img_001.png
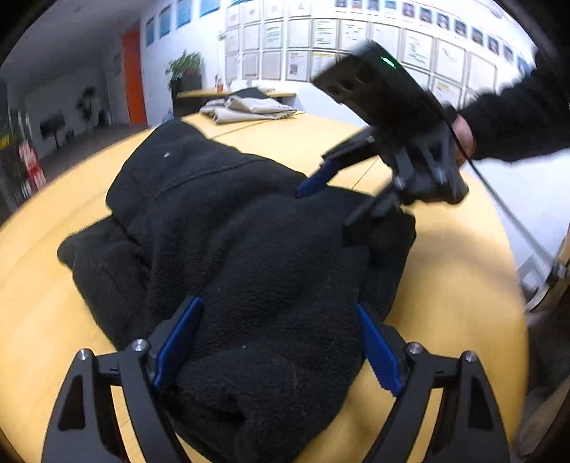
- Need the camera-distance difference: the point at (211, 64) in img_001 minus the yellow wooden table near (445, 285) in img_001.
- 65.0 inches
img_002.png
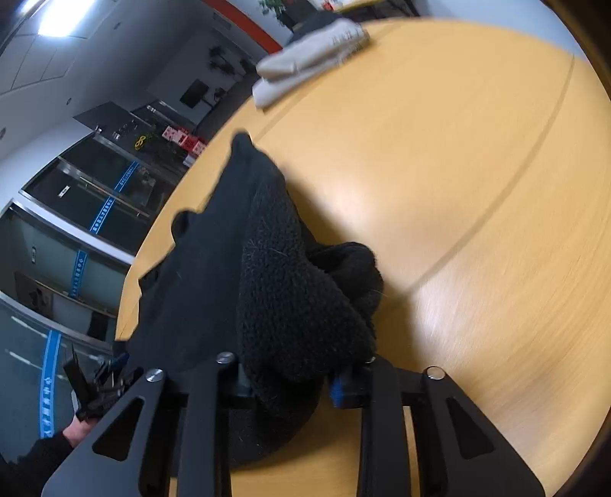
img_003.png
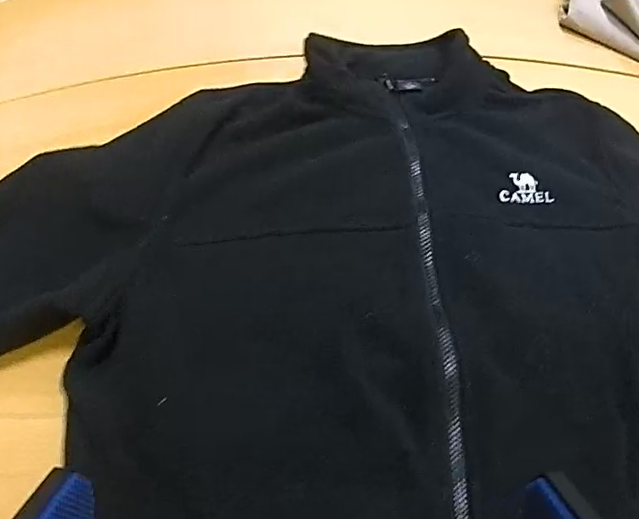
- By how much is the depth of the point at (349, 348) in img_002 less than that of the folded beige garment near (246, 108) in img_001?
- 24.3 inches
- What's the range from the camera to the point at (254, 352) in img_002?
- 3.1 inches
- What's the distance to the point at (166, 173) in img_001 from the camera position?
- 7.6 inches
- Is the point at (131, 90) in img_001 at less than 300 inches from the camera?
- yes
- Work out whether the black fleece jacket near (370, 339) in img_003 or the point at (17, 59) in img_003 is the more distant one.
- the point at (17, 59) in img_003
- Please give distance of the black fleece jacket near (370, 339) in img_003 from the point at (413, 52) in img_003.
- 13.5 inches
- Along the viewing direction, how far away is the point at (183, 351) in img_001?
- 3.5 inches
